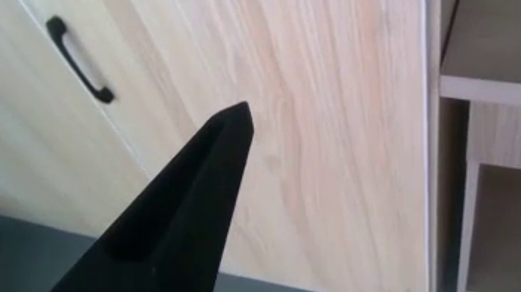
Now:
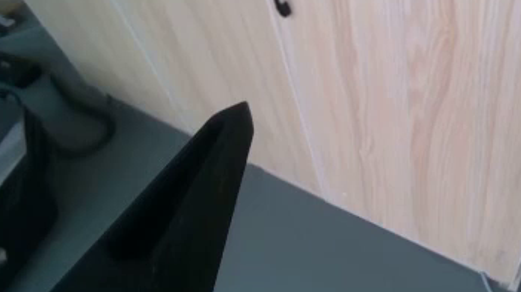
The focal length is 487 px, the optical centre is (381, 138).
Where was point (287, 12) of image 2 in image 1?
[109, 98]
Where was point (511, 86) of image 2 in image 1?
[363, 139]
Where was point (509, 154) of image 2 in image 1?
[384, 201]
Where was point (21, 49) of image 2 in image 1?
out of view
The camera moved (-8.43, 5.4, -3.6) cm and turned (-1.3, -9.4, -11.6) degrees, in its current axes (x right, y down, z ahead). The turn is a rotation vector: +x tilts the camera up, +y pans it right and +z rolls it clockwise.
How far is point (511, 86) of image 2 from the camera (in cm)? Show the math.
In image 1: (363, 139)
Lens distortion: small
Corrected for the turn = (363, 139) rotated by (1.3, 9.4, 11.6) degrees = (444, 132)
Parallax in x = 444 - 511 = -67 px
Pixels from centre = 444 - 381 = 63 px
Depth = (focal length * move right - pixels from centre * move ahead) / parallax = (487 * (-8.43) - 63 * (-3.6)) / (-67) = (-4105.41 - (-226.8)) / (-67) = -3878.61 / (-67) = 57.9 cm
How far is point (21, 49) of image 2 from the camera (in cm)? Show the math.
In image 1: out of view, so can't triangulate
Estimated depth ~ 166.9 cm
